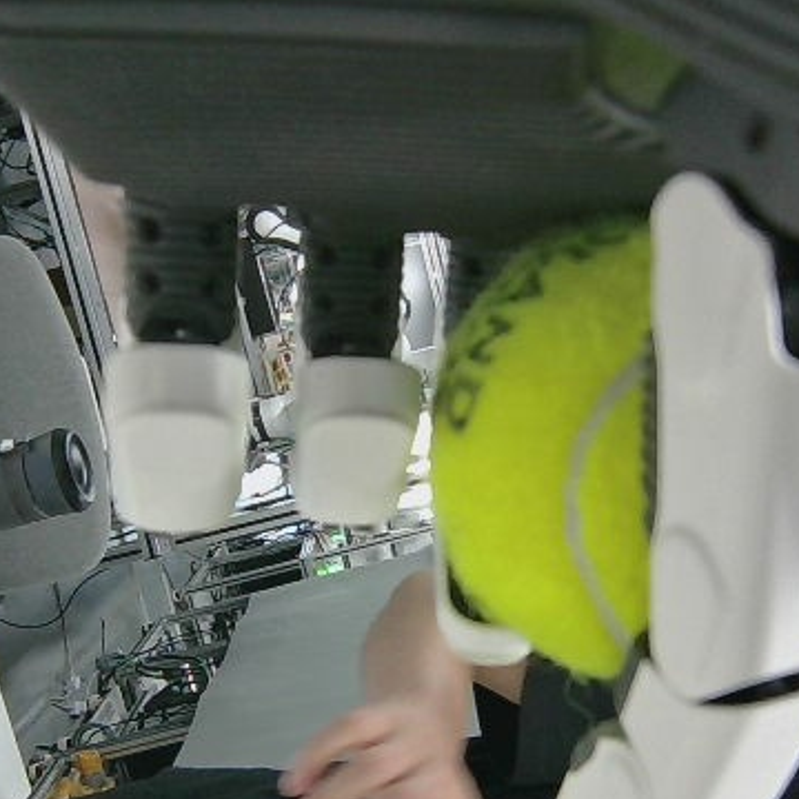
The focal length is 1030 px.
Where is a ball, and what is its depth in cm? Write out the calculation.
Pixel: (540, 449)
Endpoints: (543, 238), (543, 653)
Size in pixels = 653 − 238 = 415 px
True size ≈ 4.9 cm
Distance = focal length × true size ÷ size in pixels = 1030 × 4.9 ÷ 415 = 12.2 cm
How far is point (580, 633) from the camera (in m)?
0.12
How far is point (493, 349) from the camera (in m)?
0.11
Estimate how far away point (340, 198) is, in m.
0.11
